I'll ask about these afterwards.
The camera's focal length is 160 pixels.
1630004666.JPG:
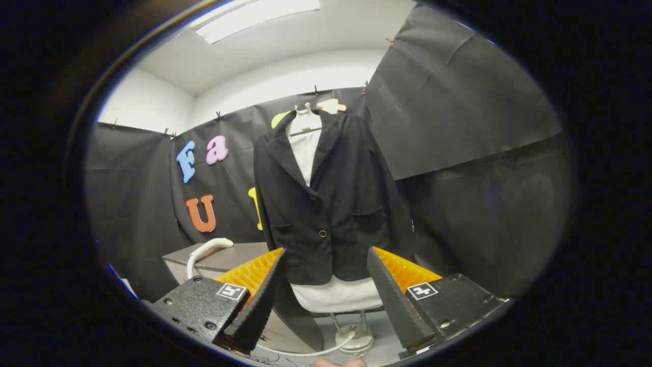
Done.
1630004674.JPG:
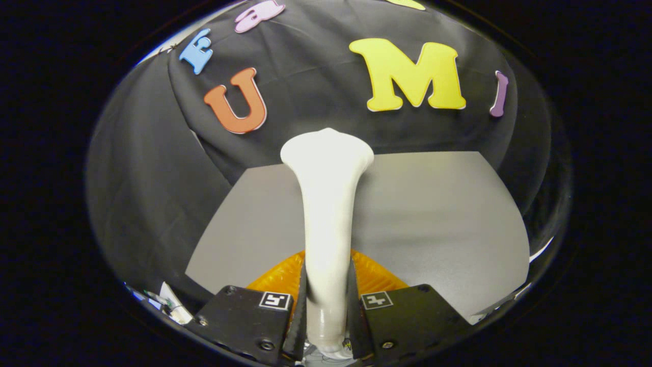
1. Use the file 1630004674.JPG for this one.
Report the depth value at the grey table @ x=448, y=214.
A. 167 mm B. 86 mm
A.
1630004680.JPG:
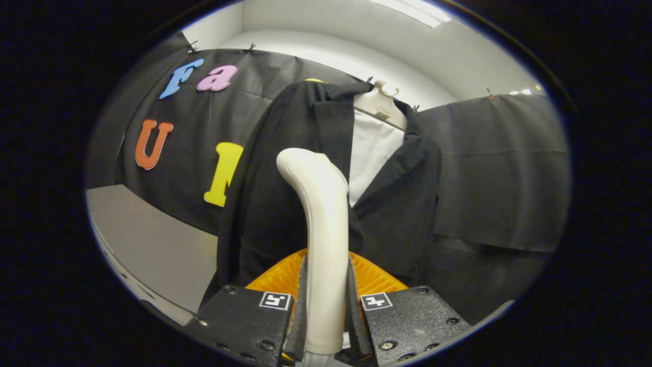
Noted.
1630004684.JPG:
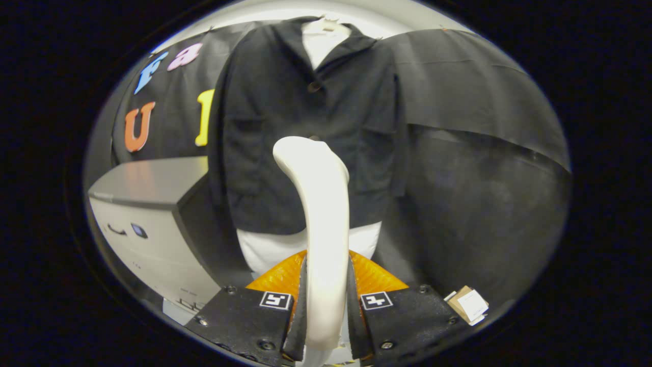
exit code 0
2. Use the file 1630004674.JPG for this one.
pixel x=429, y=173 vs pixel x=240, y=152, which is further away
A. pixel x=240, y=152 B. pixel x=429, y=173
A.
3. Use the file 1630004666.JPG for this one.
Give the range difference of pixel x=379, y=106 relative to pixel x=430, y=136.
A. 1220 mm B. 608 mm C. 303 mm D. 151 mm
C.
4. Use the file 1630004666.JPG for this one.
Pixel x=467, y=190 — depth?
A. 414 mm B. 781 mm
A.
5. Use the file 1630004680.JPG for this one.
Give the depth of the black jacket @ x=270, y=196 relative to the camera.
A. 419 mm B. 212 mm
B.
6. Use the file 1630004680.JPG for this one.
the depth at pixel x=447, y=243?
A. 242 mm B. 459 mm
B.
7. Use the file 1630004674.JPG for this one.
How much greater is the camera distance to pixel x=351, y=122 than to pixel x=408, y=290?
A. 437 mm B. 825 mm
A.
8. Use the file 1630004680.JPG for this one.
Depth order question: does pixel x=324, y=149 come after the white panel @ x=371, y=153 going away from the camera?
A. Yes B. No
B.
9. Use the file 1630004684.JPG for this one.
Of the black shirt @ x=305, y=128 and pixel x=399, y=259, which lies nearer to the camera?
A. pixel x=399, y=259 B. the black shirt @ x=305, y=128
B.
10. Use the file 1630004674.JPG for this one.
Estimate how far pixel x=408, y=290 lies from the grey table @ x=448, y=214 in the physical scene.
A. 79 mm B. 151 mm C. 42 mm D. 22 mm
B.
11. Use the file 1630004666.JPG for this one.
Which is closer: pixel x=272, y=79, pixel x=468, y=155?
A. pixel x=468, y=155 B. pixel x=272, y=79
A.
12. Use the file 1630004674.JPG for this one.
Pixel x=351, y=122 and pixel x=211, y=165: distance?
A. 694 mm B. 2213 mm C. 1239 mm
A.
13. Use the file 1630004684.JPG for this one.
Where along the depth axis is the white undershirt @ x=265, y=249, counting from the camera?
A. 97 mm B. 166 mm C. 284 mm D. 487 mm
C.
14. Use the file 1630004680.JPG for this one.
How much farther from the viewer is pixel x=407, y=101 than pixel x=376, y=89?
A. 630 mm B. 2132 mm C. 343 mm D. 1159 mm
A.
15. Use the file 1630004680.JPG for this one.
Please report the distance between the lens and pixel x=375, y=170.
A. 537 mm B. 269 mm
B.
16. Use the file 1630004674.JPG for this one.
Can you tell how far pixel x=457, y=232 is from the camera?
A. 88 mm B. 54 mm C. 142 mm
C.
